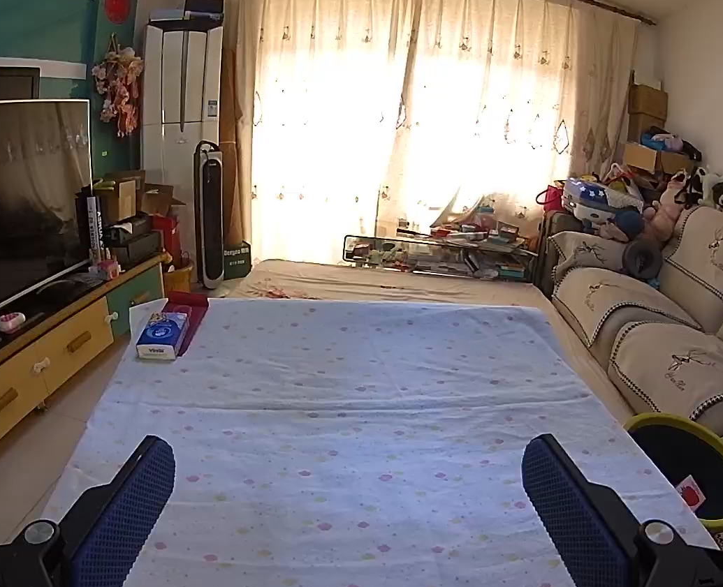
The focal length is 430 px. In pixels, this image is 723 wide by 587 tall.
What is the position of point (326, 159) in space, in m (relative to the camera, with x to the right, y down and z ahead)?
(-0.241, -0.954, 2.945)

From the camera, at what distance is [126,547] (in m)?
0.071

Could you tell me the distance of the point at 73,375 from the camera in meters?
1.594

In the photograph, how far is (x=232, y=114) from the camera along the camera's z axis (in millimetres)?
2798

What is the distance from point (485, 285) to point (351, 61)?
1770 mm

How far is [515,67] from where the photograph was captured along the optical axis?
2.576m

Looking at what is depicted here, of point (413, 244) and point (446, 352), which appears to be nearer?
point (446, 352)

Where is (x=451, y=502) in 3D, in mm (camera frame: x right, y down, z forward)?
(77, 173, 324)

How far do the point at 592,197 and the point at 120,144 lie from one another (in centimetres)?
288.4

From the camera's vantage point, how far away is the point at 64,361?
4.684ft

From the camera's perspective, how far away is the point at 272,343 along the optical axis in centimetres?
56.2

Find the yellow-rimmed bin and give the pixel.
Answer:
(692,467)

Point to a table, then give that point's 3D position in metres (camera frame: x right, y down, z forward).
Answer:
[347, 423], at (-0.014, 0.130, 0.419)

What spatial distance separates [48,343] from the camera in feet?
4.379

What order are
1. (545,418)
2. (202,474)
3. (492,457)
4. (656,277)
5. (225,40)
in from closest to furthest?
1. (202,474)
2. (492,457)
3. (545,418)
4. (656,277)
5. (225,40)

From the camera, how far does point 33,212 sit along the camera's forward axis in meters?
1.490

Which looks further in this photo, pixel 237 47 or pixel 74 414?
pixel 237 47

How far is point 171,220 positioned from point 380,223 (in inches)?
57.26

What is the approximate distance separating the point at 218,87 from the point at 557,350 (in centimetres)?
262.2
